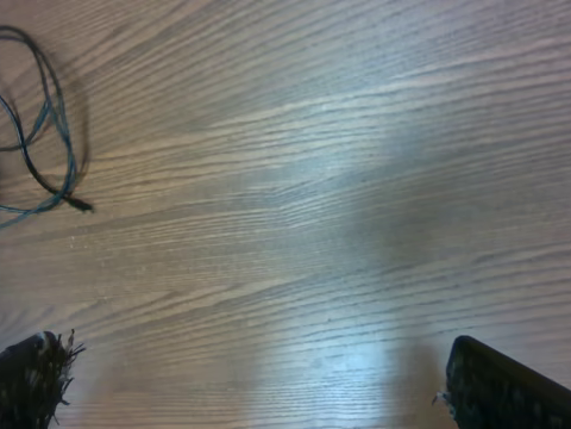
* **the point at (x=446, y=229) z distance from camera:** 35 centimeters.
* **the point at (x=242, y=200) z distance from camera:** 38 centimeters.
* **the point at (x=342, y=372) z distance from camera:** 39 centimeters.
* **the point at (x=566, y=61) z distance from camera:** 31 centimeters.
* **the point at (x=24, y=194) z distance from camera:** 44 centimeters.
